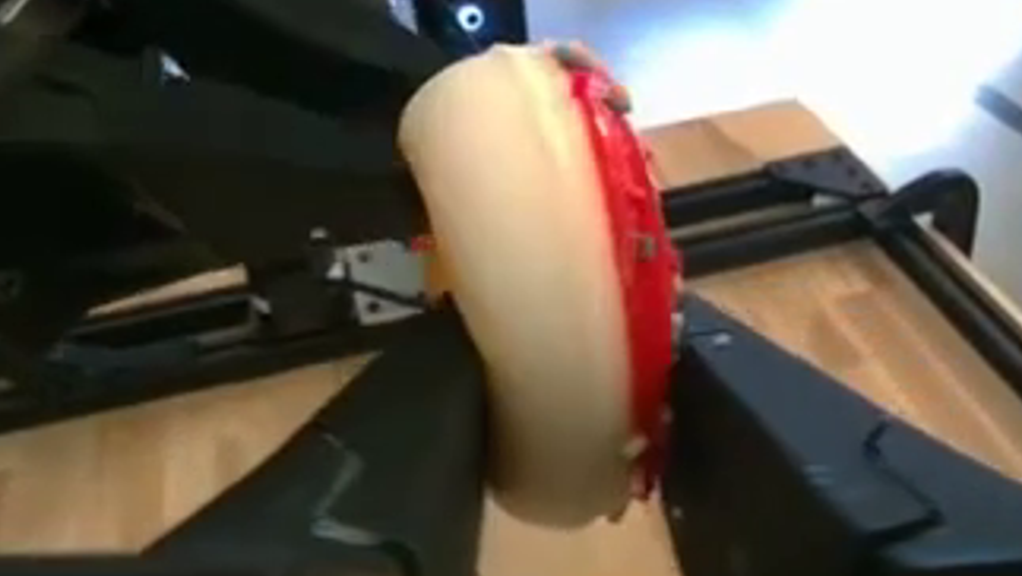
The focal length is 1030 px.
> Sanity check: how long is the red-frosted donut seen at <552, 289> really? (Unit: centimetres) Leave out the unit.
4.6
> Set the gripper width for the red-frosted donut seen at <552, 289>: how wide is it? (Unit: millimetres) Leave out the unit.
21
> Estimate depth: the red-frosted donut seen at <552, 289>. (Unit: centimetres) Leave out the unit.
9.0
